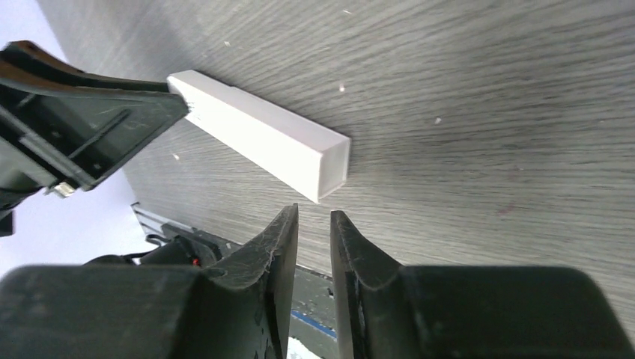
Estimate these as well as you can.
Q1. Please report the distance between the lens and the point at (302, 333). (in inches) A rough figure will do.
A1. Maybe 12 inches.

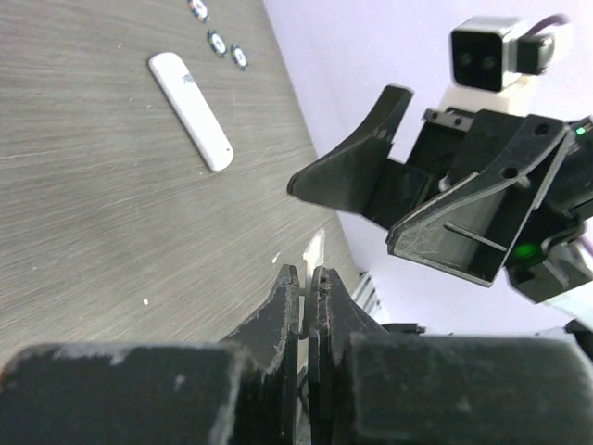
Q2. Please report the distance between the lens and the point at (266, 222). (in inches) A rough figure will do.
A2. Maybe 23 inches.

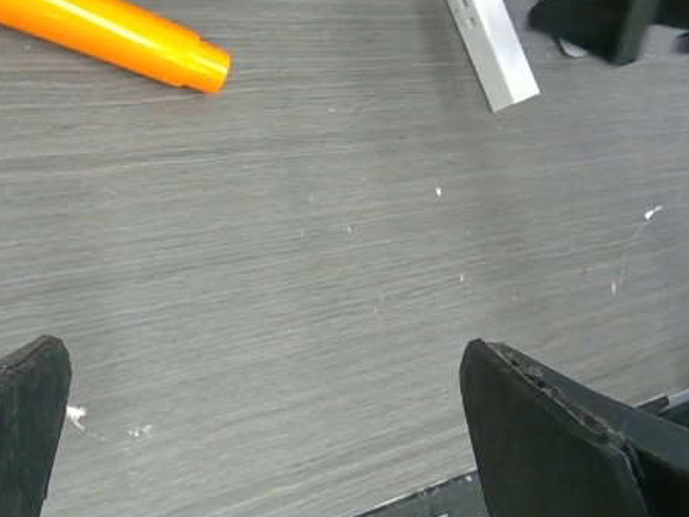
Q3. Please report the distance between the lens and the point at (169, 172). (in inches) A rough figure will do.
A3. Maybe 14 inches.

